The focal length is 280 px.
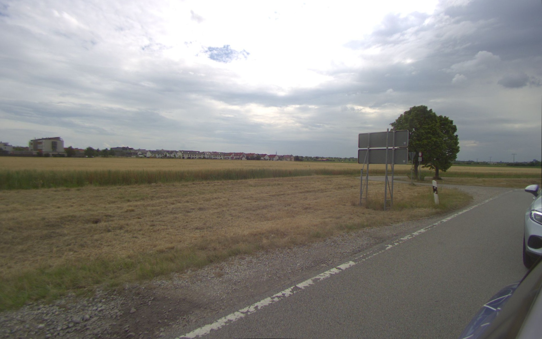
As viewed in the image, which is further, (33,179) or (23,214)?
(33,179)

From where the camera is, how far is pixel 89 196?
37.6 ft

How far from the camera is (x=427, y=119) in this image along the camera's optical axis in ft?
104

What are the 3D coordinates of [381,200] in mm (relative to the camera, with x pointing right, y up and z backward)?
(4613, -1337, -11344)

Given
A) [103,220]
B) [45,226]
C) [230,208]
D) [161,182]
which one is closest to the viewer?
[45,226]

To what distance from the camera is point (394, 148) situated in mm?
10865

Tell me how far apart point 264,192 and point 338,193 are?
397 cm

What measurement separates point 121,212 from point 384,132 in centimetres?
987

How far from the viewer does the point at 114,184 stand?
1677cm

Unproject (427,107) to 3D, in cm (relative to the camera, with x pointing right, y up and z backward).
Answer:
(1828, 640, -3191)

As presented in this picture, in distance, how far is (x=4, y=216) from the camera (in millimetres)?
7510

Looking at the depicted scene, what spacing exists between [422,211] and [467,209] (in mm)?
1975

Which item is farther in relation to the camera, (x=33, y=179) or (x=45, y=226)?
(x=33, y=179)

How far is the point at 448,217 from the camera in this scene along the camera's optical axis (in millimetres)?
8144

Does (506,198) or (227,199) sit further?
(506,198)

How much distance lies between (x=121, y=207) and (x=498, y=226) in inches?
429

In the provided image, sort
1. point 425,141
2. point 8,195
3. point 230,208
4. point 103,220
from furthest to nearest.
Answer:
point 425,141
point 8,195
point 230,208
point 103,220

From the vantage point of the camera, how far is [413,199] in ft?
40.5

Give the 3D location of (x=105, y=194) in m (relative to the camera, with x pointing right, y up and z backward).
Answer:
(-6.95, -1.16, -12.01)

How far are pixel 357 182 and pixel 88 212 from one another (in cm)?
1891

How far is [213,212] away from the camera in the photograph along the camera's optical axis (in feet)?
29.6

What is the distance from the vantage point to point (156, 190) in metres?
14.1

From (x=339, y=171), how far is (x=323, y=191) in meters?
24.2
